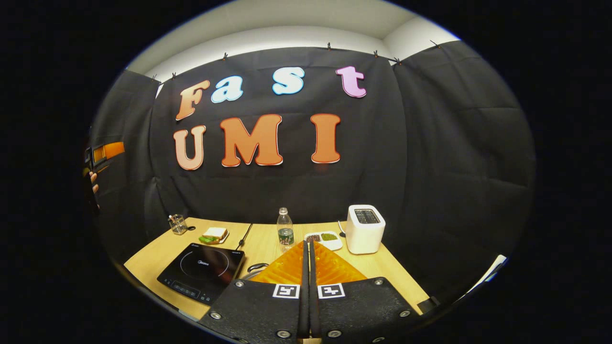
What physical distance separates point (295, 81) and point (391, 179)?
33.63 inches

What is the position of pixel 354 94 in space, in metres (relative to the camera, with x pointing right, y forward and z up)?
(0.269, 0.727, 0.527)

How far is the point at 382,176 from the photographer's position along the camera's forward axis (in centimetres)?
82.5

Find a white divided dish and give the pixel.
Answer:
(323, 238)

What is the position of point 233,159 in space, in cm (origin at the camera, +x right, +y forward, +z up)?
(-39.9, 75.9, 10.2)

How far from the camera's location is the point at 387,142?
0.785 m

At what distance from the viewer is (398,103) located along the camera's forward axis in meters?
0.734

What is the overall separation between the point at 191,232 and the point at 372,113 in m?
1.278

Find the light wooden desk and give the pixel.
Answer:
(153, 260)

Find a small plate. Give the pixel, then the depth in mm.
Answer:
(225, 237), 597 mm

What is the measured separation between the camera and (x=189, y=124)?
68.9 cm

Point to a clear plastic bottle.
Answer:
(285, 230)

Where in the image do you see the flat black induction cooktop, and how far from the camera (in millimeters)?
(201, 270), 310 millimeters

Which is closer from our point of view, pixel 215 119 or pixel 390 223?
pixel 215 119

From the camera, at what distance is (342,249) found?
543 mm

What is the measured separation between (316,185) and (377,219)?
1.372ft

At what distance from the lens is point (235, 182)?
793 millimetres

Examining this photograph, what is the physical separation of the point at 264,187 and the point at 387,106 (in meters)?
0.916

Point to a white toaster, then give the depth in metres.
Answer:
(366, 228), 0.465 metres

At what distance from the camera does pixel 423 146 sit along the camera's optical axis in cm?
67.0

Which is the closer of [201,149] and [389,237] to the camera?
[201,149]

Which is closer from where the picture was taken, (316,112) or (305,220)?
(316,112)

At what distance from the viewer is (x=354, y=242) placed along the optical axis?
0.487 metres
